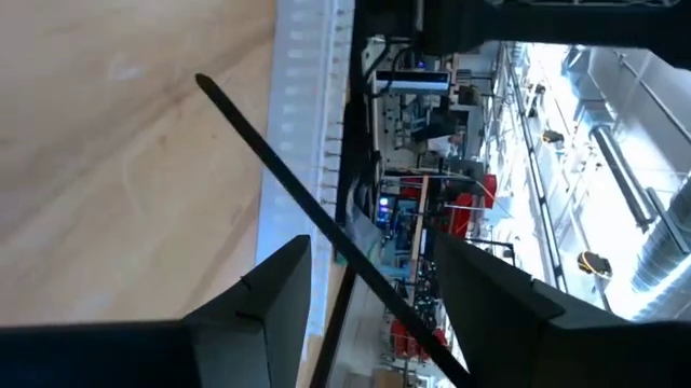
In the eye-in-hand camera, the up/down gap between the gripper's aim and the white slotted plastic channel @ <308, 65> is 5 cm up.
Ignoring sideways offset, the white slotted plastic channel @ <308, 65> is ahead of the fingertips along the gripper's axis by 18 cm.
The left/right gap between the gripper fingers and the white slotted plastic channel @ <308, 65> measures 4 cm to the left.
